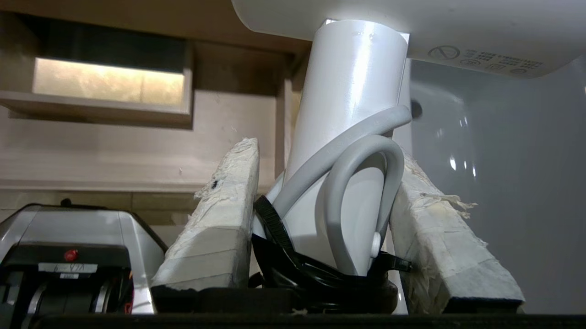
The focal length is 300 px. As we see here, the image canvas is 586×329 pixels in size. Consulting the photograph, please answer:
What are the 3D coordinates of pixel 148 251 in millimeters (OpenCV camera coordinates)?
(-364, 211, 728)

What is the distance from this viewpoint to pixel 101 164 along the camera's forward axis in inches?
27.24

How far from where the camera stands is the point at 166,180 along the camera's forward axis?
726mm

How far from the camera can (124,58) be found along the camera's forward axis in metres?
0.728

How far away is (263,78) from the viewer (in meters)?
0.810

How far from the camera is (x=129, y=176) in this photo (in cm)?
70.4

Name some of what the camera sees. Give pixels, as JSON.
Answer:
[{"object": "hair dryer", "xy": [352, 82]}]

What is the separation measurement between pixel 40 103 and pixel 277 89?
1.720 ft

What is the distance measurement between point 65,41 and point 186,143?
0.359 metres

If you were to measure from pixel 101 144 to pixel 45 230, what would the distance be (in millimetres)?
223

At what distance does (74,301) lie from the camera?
67.7 centimetres

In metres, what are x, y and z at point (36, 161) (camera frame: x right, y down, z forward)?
(-0.581, -0.010, 0.656)

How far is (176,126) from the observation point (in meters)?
0.742

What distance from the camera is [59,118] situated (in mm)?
675

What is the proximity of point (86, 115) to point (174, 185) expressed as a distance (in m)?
0.248
